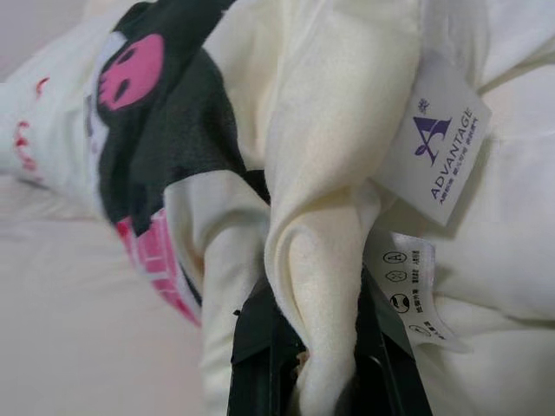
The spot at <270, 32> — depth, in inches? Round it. ~4 inches
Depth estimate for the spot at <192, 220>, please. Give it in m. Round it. ~0.10 meters
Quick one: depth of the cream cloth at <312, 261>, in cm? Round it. ~6 centimeters
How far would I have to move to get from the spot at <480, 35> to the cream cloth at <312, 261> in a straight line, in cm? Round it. ~10 centimeters
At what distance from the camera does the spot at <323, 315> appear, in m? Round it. ~0.06 meters
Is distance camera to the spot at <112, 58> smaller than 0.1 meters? no
